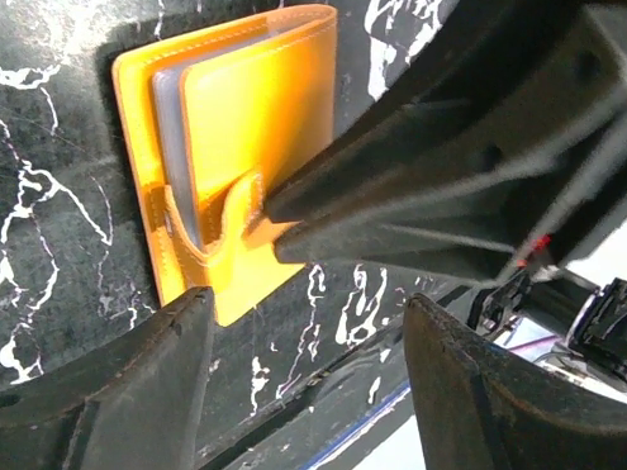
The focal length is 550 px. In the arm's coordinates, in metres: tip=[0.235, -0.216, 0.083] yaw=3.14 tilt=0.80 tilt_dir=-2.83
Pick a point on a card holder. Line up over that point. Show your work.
Card holder: at (255, 63)
Going straight down, the gripper lands at: (197, 220)
Gap right in the picture ≈ 0.028 m
Gap up in the picture ≈ 0.044 m
Picture right, in the arm's axes = (cos(yaw), sin(yaw)) = (cos(3.14), sin(3.14)) = (-1.000, 0.002)
Picture up, in the arm's axes = (-sin(yaw), cos(yaw)) = (-0.002, -1.000)
Move = gap right × picture right + gap up × picture up = 0.028 × (-1.000, 0.002) + 0.044 × (-0.002, -1.000) = (-0.028, -0.044) m
Target = tip + move = (0.235, -0.216) + (-0.028, -0.044) = (0.207, -0.260) m
Length of the move = √((-0.028)² + (-0.044)²) = 0.052 m
Lined up before the move (within 0.02 m)? 0.052 ≥ 0.02, so no
